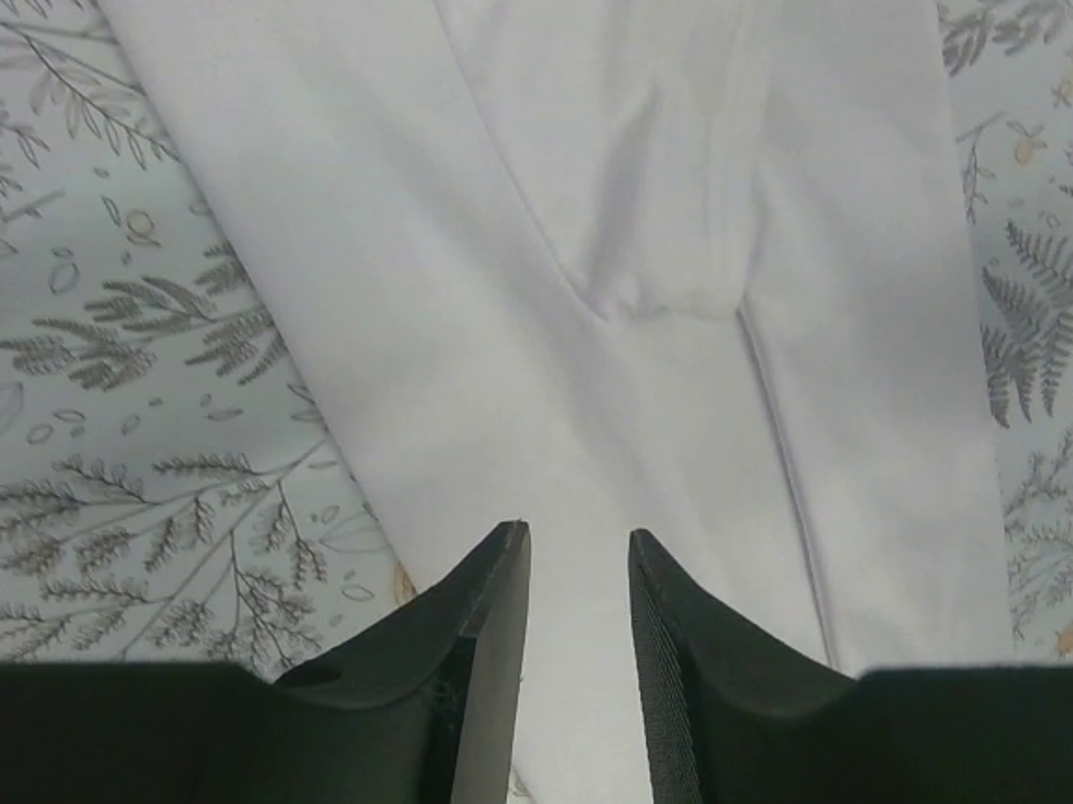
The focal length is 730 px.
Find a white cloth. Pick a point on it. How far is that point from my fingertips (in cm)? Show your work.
Where the fingertips would meet: pixel (572, 540), depth ≈ 14.9 cm
White cloth: pixel (502, 249), depth ≈ 21.9 cm
Ahead = object depth - fingertip depth = 21.9 - 14.9 = 7.0 cm
Right of the fingertips ≈ -2.2 cm
Down from the fingertips ≈ -7.9 cm
Straight-line distance = sqrt(ahead^2 + right^2 + down^2) = sqrt(7.0^2 + (-2.2)^2 + (-7.9)^2) = 10.8 cm
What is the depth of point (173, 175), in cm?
18.5
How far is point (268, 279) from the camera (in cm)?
20.0
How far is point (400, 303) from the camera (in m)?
0.213
